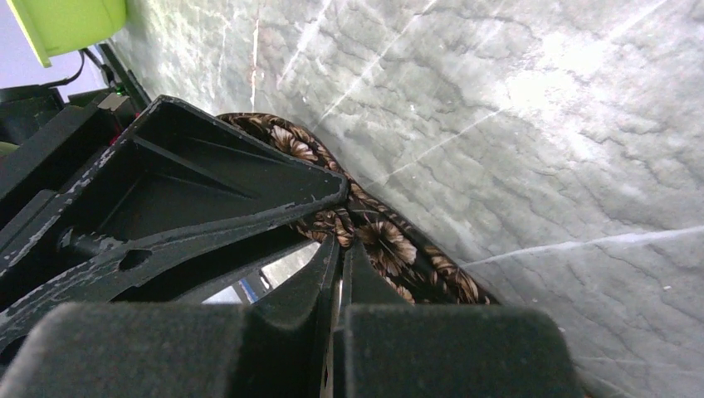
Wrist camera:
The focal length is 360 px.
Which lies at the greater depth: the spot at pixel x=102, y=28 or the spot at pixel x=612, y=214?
The spot at pixel x=102, y=28.
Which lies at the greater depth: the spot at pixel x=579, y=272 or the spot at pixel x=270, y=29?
The spot at pixel x=270, y=29.
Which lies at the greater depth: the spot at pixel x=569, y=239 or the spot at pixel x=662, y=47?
The spot at pixel x=569, y=239.
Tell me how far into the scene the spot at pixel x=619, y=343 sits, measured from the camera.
9.2 centimetres.
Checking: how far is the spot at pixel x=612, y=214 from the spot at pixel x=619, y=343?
3.7 centimetres.
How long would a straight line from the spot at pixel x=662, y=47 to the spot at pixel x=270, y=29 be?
14.3 centimetres.
